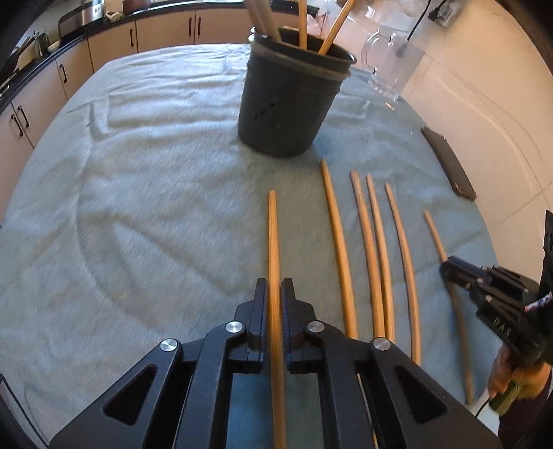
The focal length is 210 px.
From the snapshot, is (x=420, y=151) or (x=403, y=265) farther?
(x=420, y=151)

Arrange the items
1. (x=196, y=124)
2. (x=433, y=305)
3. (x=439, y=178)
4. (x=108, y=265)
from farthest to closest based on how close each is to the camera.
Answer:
(x=439, y=178)
(x=196, y=124)
(x=433, y=305)
(x=108, y=265)

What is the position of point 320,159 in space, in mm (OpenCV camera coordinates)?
(43, -67, 192)

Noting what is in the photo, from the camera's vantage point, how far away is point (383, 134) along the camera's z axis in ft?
0.823

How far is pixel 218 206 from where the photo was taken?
14.7cm

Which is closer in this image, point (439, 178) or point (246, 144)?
point (246, 144)

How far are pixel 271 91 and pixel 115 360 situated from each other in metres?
0.204

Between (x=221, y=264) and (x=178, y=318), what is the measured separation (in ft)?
0.145

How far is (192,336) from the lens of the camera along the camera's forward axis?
10.6 cm

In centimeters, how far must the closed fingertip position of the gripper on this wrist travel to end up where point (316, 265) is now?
3.3

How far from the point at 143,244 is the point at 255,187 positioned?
0.093 m

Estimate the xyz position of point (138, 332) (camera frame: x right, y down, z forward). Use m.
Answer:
(-0.083, 0.062, 0.098)

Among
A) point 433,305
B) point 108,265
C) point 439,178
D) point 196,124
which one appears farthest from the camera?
point 439,178

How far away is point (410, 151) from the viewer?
9.91 inches

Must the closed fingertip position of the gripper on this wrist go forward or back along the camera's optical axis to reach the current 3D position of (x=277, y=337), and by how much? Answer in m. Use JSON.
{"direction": "back", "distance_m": 0.018}

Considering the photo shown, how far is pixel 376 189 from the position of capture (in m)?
0.193

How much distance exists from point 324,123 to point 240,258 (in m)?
0.188

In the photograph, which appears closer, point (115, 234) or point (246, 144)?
point (115, 234)

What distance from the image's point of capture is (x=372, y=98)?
312mm

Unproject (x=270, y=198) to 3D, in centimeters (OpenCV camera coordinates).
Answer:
(-0.3, -2.4, 15.8)

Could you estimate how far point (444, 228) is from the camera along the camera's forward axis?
7.83 inches

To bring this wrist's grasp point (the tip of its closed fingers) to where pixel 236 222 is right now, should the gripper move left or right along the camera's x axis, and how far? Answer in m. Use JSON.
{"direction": "left", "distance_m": 0.026}

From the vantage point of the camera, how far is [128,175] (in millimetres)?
141

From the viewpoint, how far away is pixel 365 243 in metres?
0.158

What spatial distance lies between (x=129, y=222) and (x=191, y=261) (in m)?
0.057

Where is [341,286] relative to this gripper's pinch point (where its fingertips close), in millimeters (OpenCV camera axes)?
(46, 5, 9)

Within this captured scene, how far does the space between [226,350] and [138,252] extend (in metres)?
0.097
